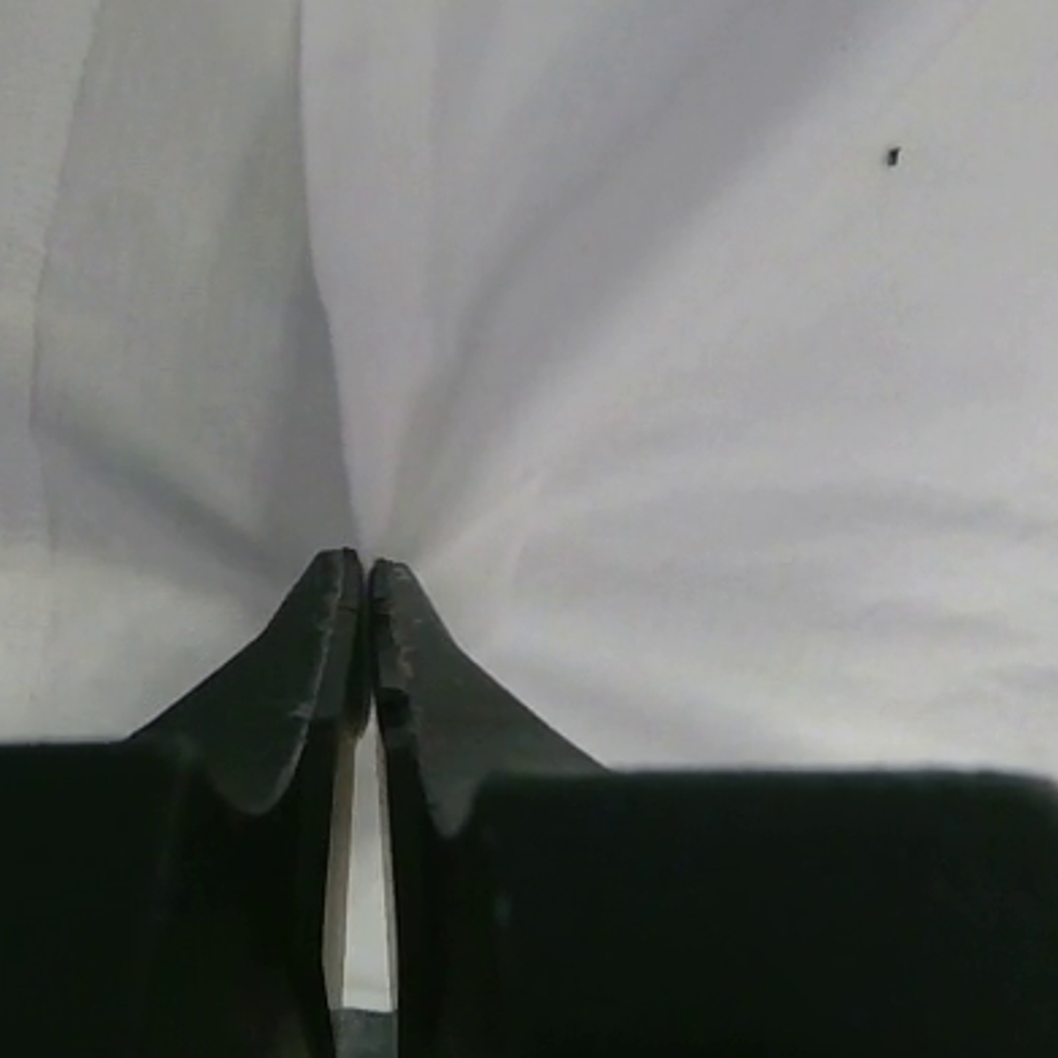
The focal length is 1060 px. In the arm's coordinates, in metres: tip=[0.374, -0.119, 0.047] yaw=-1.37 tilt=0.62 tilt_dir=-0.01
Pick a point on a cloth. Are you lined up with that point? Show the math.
Cloth: pixel (675, 223)
Where the gripper would land, going straight down: (359, 573)
Error right in the picture ~ 0.057 m
Error up in the picture ~ 0.050 m
Picture right, in the arm's axes = (cos(yaw), sin(yaw)) = (cos(-1.37), sin(-1.37)) = (0.199, -0.980)
Picture up, in the arm's axes = (-sin(yaw), cos(yaw)) = (0.980, 0.199)
Move = error right * picture right + error up * picture up = 0.057 * (0.199, -0.980) + 0.050 * (0.980, 0.199) = (0.060, -0.046) m
Target = tip + move = (0.374, -0.119) + (0.060, -0.046) = (0.434, -0.165) m
Length of the move = sqrt(0.060**2 + (-0.046)**2) = 0.076 m
Lined up (within 0.02 m)? 0.076 >= 0.02, so no
